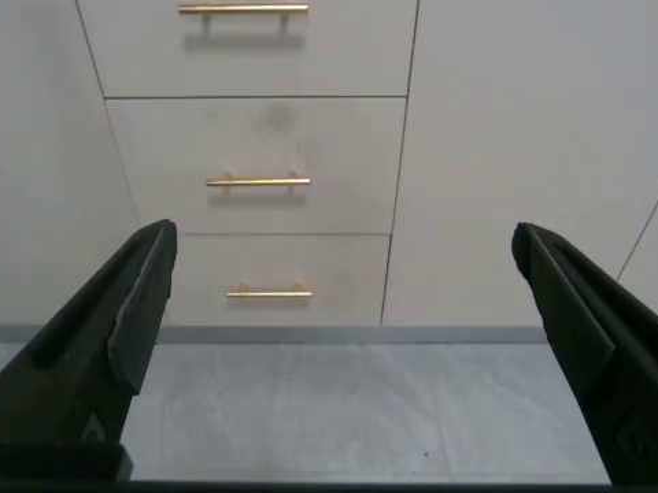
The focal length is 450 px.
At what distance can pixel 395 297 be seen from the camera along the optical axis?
874 millimetres

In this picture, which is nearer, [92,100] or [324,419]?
[92,100]

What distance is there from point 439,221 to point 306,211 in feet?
0.72

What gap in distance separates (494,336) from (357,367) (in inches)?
11.54

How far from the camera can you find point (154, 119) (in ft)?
2.04

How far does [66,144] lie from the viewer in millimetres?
638

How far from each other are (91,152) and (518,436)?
860 millimetres

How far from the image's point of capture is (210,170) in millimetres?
675

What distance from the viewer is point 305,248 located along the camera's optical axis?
0.78 meters

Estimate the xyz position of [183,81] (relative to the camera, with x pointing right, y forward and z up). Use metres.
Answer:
(-0.194, 0.588, 0.220)

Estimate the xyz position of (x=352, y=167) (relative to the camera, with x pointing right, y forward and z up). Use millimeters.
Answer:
(36, 679, 119)

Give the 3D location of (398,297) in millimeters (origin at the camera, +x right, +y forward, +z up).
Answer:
(134, 874, -100)

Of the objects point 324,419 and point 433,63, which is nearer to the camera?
point 433,63

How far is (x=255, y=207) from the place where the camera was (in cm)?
72.2

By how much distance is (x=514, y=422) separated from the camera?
82.9cm

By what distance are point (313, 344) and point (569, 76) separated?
0.64m

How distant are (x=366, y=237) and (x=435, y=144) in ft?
0.63

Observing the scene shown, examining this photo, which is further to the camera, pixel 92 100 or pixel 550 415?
pixel 550 415

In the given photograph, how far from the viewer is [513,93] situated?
0.62m

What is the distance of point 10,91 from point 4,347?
60.9 centimetres

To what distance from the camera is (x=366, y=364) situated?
0.88 metres
